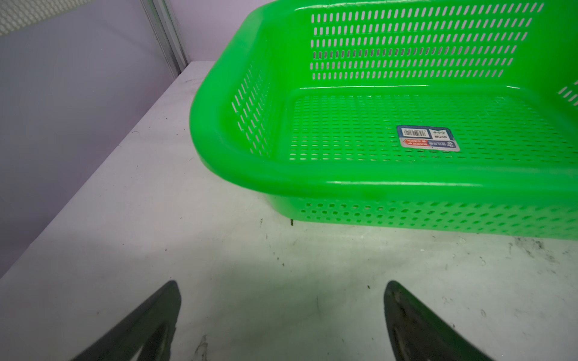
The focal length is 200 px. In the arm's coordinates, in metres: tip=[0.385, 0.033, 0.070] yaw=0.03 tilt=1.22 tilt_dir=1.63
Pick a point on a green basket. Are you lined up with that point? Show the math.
Green basket: pixel (212, 125)
Where the gripper would land, going straight down: (289, 320)
Gap right in the picture ≈ -0.032 m
Gap up in the picture ≈ 0.065 m
Picture right, in the arm's axes = (cos(yaw), sin(yaw)) = (cos(0.03), sin(0.03)) = (1.000, 0.030)
Picture up, in the arm's axes = (-sin(yaw), cos(yaw)) = (-0.030, 1.000)
Move = gap right × picture right + gap up × picture up = -0.032 × (1.000, 0.030) + 0.065 × (-0.030, 1.000) = (-0.034, 0.064) m
Target = tip + move = (0.385, 0.033) + (-0.034, 0.064) = (0.351, 0.097) m
Distance to move = √((-0.034)² + 0.064²) = 0.072 m
Lined up (within 0.02 m)? 0.072 ≥ 0.02, so no
